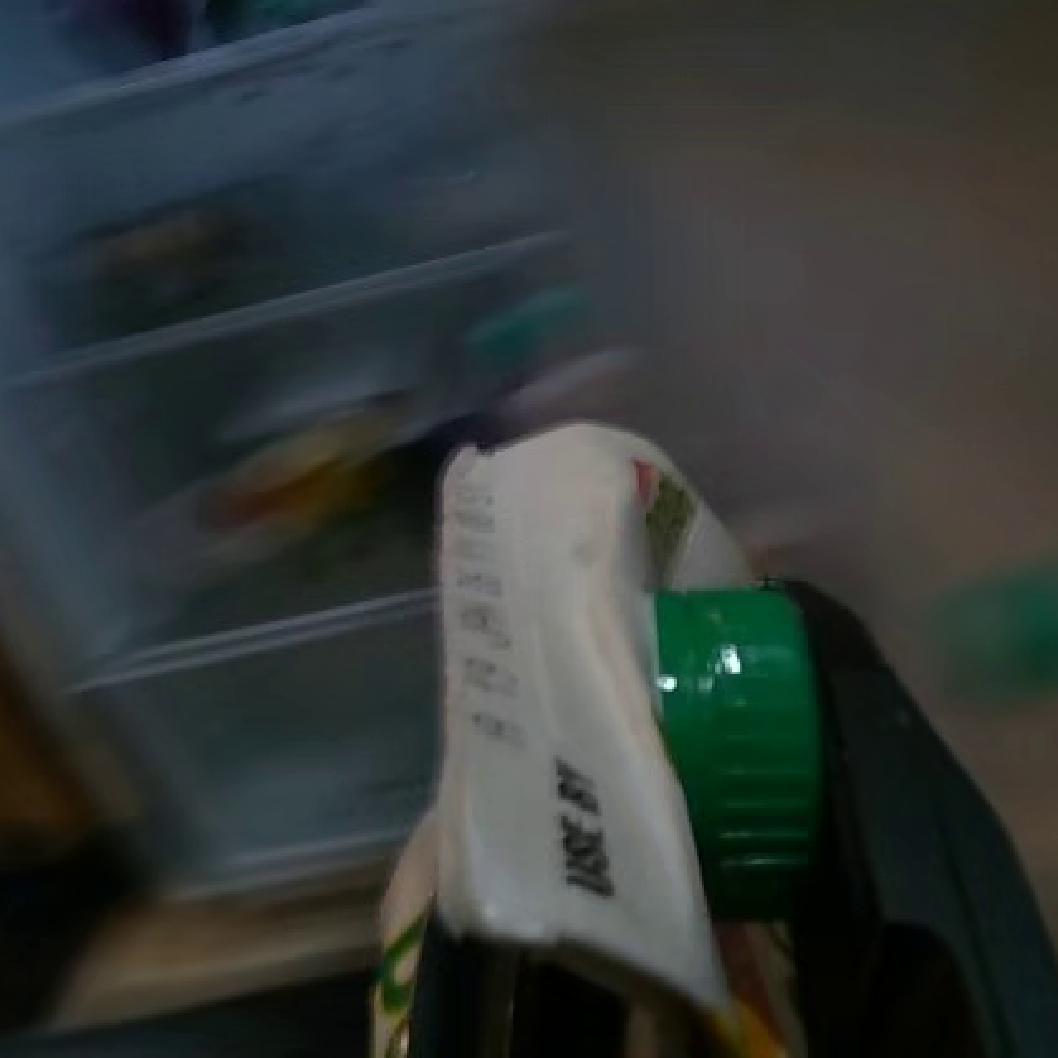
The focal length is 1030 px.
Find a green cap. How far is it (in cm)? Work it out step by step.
Position in the image: (738, 693)
Edge pixels: (729, 592), (752, 917)
Size in pixels = √((752 - 729)² + (917 - 592)²) = 326 px
True size ≈ 2.4 cm
Depth = focal length · true size / size in pixels = 1030 · 2.4 / 326 = 7.6 cm
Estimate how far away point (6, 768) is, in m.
0.903
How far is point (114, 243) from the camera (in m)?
0.870
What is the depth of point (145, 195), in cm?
87.4
